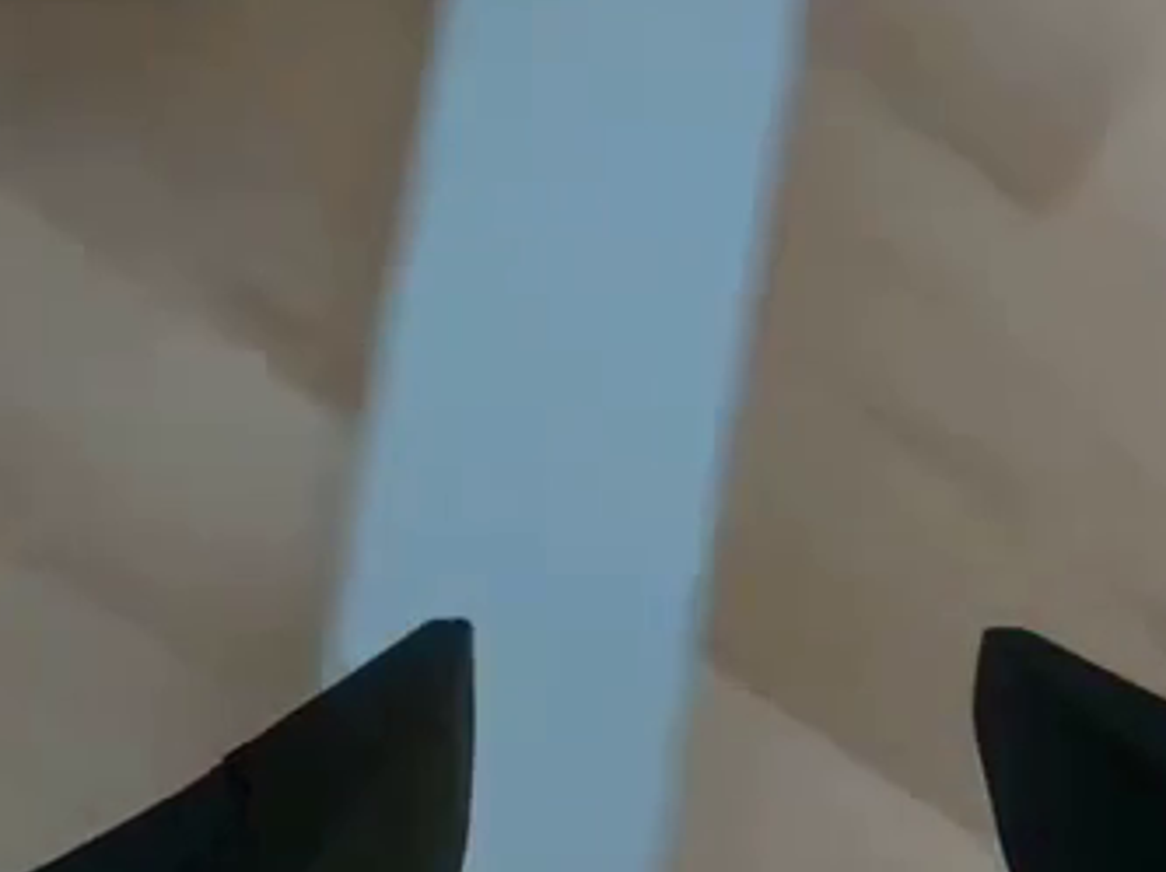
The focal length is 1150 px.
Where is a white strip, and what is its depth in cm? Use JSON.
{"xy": [558, 355], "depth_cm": 17.9}
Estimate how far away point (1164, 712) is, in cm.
8.5
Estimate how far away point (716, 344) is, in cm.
18.2
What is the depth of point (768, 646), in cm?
18.3
